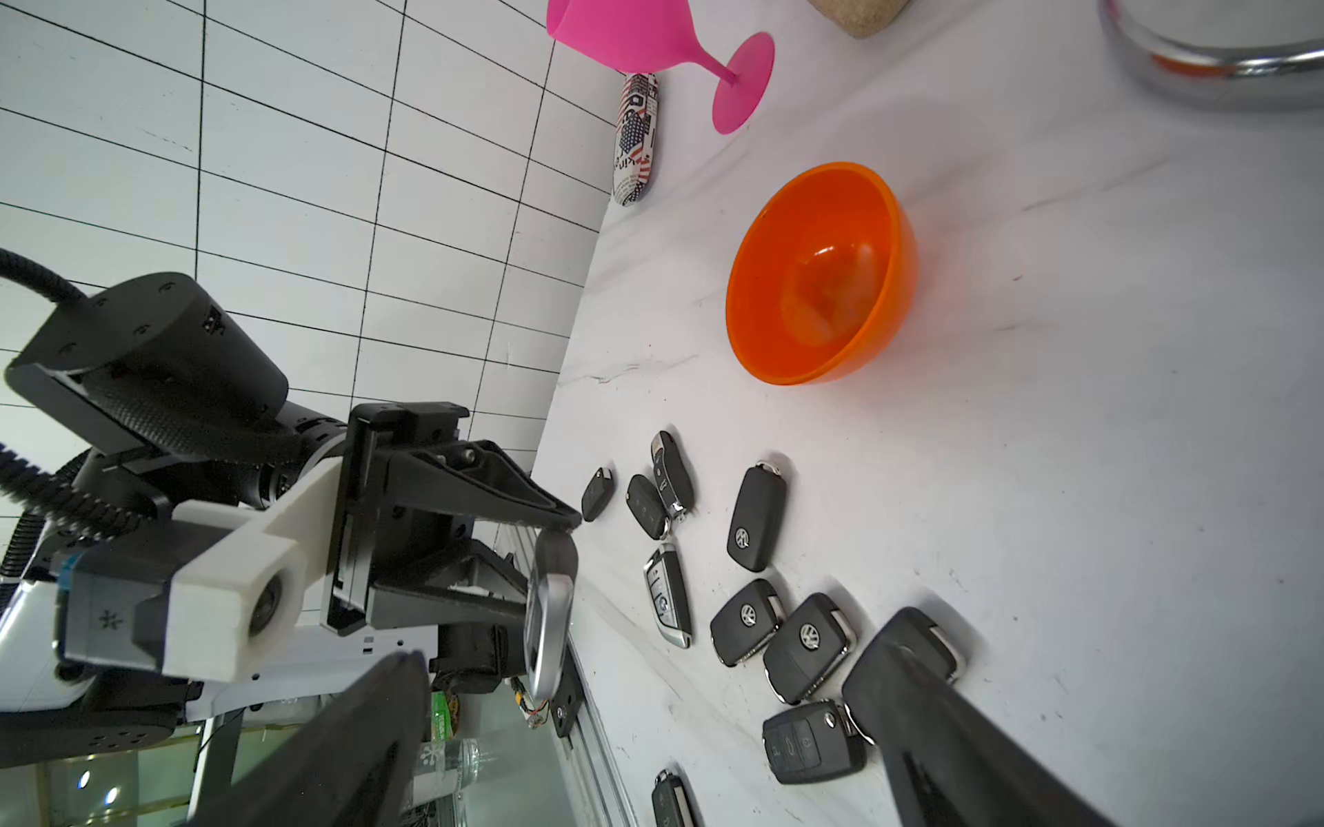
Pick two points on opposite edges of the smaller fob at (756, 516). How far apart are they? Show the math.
Real size ~ 6.8 cm
Edges: (744, 566), (770, 464)
Apparent size = sqrt((770 - 744)**2 + (566 - 464)**2) = 105 px
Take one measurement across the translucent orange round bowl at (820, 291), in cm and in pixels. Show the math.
Real size ~ 10.9 cm
Edges: (731, 273), (916, 273)
Apparent size = 916 - 731 = 185 px
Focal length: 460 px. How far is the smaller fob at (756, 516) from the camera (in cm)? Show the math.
Depth = focal length * real size / apparent size = 460 * 6.8 / 105 = 29.8 cm
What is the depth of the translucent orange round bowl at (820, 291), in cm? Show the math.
Depth = focal length * real size / apparent size = 460 * 10.9 / 185 = 27.1 cm
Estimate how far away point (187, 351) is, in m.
0.185
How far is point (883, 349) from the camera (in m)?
0.243
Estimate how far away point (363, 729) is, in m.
0.077
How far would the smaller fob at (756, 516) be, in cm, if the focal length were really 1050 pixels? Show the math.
Depth = focal length * real size / apparent size = 1050 * 6.8 / 105 = 68.0 cm
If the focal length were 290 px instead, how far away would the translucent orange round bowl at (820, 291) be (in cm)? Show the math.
Depth = focal length * real size / apparent size = 290 * 10.9 / 185 = 17.1 cm
